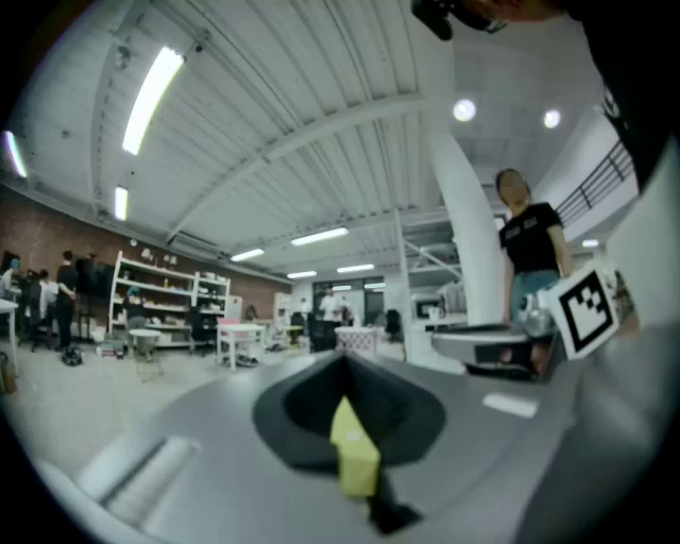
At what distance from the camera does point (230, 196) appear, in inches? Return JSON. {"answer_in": 83.2}
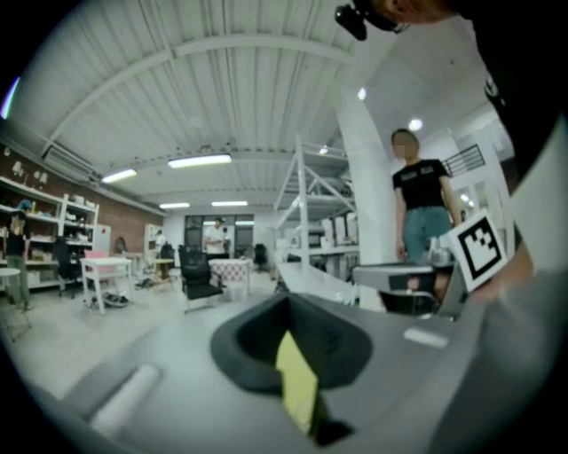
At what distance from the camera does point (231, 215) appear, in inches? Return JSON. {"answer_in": 194.1}
